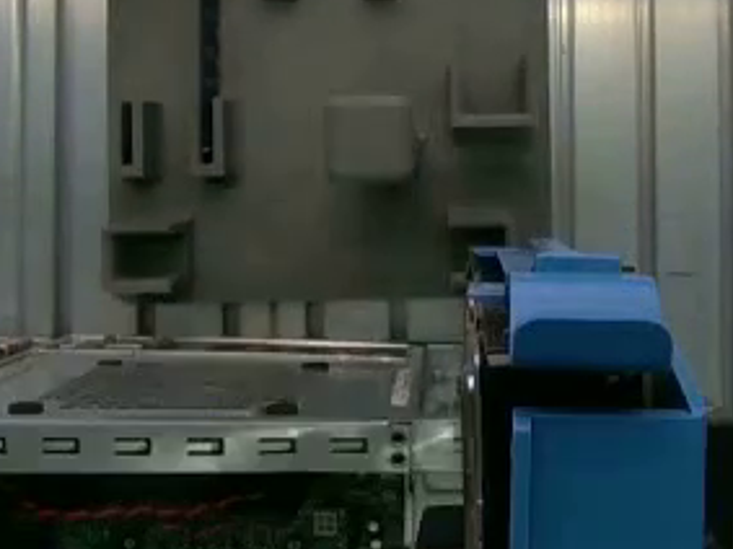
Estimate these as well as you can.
Calculate the distance from point (x=669, y=172) to point (x=291, y=387). (Unit: cm)

21.9 centimetres

Calculate the distance from point (x=436, y=226) to point (x=161, y=24). (Unit: cm)

16.0 centimetres

Calculate the distance from point (x=439, y=68) to point (x=519, y=6). (Unit: cm)

4.8 centimetres

What's the depth of point (x=439, y=68) in this frame? (Unit: cm)

47.9 centimetres

By what amount is point (x=669, y=172) deeper than point (x=291, y=387)? (Unit: cm)

10.3 centimetres

Work out how far point (x=161, y=24) is from the camera's viewpoint. (Unit: cm)

48.8 centimetres

